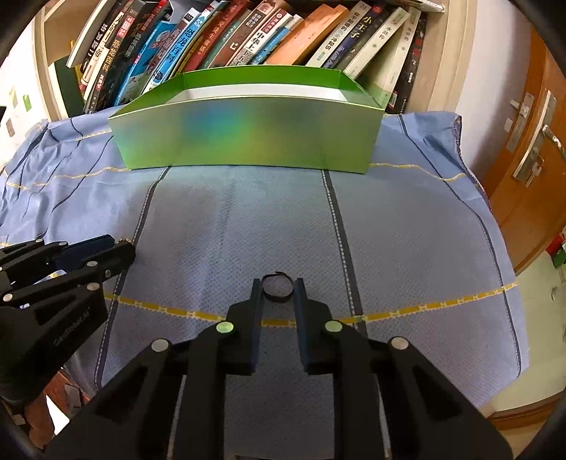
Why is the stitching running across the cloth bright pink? The stitching running across the cloth is yellow, not pink.
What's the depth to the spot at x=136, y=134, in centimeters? 17.4
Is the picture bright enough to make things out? Yes, the scene is well lit and most things are easy to make out.
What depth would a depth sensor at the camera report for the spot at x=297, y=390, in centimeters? 9.3
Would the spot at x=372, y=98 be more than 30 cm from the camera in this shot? no
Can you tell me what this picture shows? A black gripper holds a small dark ring above a blue-grey cloth with yellow stitching, with a green box and a row of books behind it.
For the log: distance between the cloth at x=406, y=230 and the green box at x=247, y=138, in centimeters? 16.0
